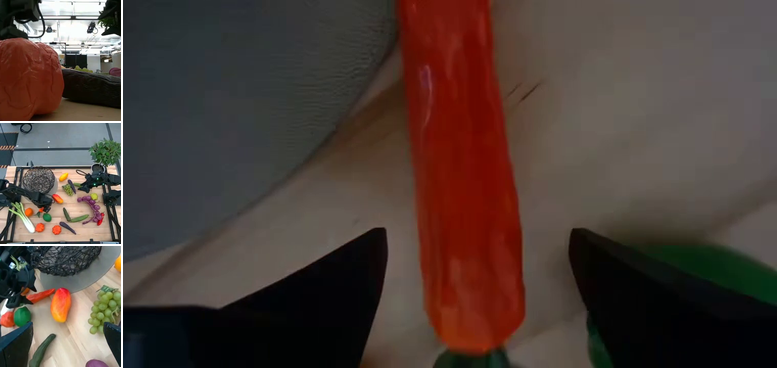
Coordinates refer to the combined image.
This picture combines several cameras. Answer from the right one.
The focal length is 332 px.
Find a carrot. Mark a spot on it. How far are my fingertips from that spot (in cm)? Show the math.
Where the fingertips would meet: pixel (482, 244), depth ≈ 11.0 cm
Carrot: pixel (465, 194), depth ≈ 9.7 cm
Ahead = object depth - fingertip depth = 9.7 - 11.0 = -1.3 cm
Right of the fingertips ≈ -0.6 cm
Down from the fingertips ≈ -1.7 cm
Distance = sqrt(ahead^2 + right^2 + down^2) = sqrt((-1.3)^2 + (-0.6)^2 + (-1.7)^2) = 2.2 cm
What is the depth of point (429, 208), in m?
0.101
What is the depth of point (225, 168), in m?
0.116
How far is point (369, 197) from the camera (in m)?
0.129
